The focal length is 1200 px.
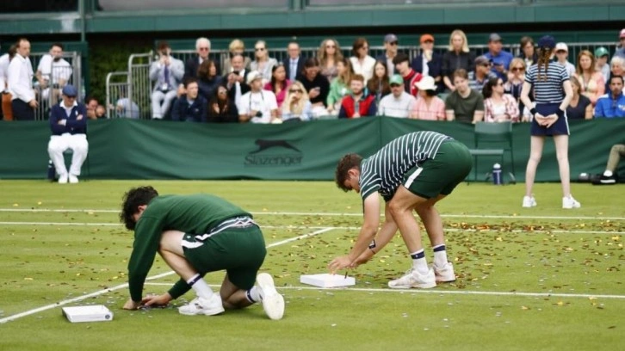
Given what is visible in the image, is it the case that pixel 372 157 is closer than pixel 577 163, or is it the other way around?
pixel 372 157

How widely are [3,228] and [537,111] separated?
7082 millimetres

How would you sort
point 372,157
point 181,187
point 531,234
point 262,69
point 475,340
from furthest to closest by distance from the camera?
point 262,69, point 181,187, point 531,234, point 372,157, point 475,340

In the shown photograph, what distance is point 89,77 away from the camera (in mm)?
30453

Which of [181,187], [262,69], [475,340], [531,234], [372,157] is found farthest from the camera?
[262,69]

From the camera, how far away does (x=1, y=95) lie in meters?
25.9

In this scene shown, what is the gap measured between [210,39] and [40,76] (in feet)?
17.1

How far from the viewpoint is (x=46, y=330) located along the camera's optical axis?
8.04 meters

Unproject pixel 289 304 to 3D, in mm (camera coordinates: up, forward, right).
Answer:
(-969, 9000, -171)

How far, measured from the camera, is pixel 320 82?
2356 cm

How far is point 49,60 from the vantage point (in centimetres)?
2662

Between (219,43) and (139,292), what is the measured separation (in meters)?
21.4

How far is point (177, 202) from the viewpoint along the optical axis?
27.7 feet

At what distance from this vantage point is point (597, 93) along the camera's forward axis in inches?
869

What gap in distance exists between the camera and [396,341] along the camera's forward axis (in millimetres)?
7547

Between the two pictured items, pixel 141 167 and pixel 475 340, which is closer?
pixel 475 340

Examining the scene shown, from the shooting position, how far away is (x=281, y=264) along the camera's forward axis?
1143cm

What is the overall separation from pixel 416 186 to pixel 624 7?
62.5ft

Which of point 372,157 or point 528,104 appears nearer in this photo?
point 372,157

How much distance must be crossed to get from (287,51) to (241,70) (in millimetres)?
1437

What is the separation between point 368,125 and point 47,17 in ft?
39.4

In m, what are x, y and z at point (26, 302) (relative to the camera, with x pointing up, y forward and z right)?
(-0.98, 9.27, -2.20)

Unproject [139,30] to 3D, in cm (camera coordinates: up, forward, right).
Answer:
(363, 3011, -432)
